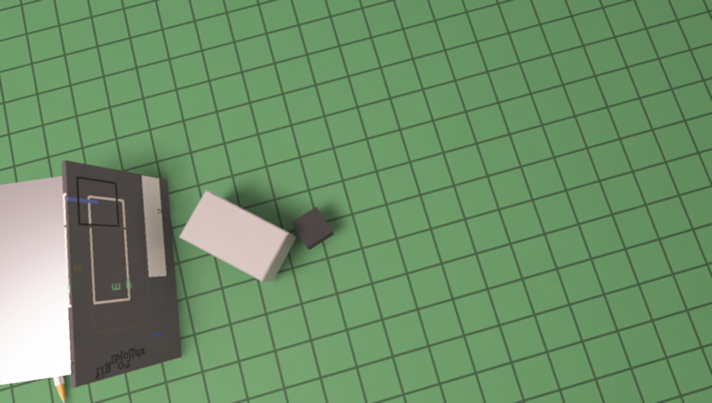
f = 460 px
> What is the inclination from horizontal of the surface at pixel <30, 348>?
0 degrees.
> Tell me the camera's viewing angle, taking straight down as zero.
10 degrees.
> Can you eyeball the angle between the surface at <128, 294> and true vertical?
22 degrees.
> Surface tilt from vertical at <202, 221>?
90 degrees.
